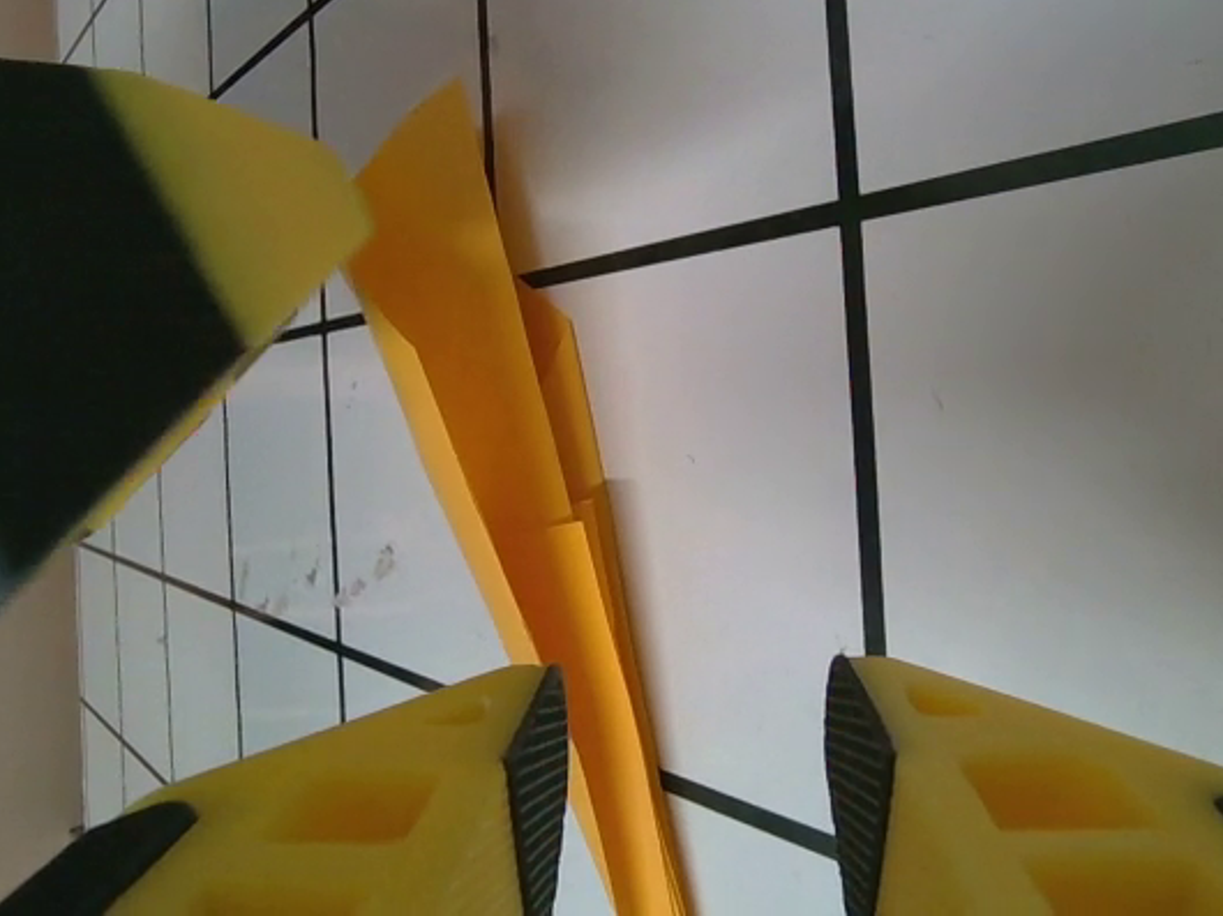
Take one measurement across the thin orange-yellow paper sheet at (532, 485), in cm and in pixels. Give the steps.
True size ≈ 16.4 cm
Edge pixels: (394, 133), (673, 842)
Apparent size = √((673 − 394)² + (842 − 133)²) = 762 px
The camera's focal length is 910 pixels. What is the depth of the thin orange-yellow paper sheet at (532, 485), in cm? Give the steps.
Depth = focal length × true size / apparent size = 910 × 16.4 / 762 = 19.6 cm
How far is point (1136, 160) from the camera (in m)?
0.109
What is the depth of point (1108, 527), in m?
0.113
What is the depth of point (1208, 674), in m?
0.105
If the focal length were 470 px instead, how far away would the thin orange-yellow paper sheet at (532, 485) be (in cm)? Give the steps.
Depth = focal length × true size / apparent size = 470 × 16.4 / 762 = 10.1 cm
